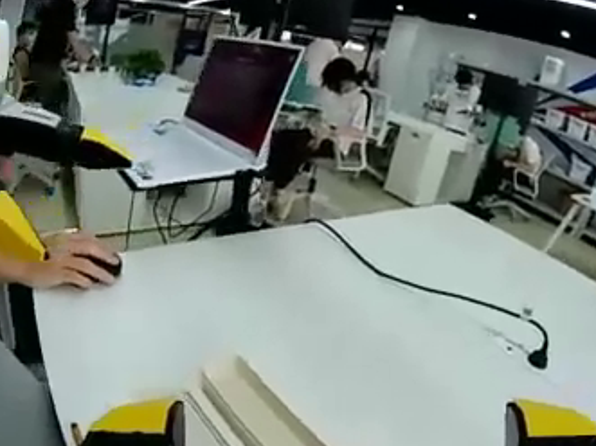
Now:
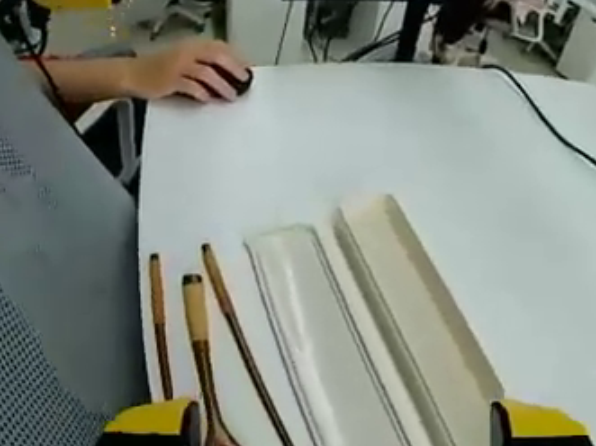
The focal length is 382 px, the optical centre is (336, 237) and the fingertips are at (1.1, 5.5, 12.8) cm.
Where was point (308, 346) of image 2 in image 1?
out of view
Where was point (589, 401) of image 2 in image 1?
out of view
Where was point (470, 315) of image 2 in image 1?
[319, 430]
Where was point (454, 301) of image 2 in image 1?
[301, 421]
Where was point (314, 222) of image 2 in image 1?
[185, 381]
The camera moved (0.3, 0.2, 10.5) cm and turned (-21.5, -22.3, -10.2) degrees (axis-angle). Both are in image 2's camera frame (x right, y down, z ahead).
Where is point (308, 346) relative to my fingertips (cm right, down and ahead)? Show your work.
In image 1: out of view, so can't triangulate
Depth by eye ≈ 25.1 cm
Right of the camera ≈ -1.9 cm
Down from the camera ≈ 7.4 cm
Offset = (right, down, depth) - fingertips = (-1.9, 7.4, 25.1) - (1.1, 5.5, 12.8) = (-3.0, 1.9, 12.3) cm
Between the fingers? no
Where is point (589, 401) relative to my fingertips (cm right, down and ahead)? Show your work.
In image 1: out of view, so can't triangulate
Depth by eye ≈ 24.1 cm
Right of the camera ≈ 20.8 cm
Down from the camera ≈ 13.5 cm
Offset = (right, down, depth) - fingertips = (20.8, 13.5, 24.1) - (1.1, 5.5, 12.8) = (19.7, 8.0, 11.3) cm
Between the fingers? no
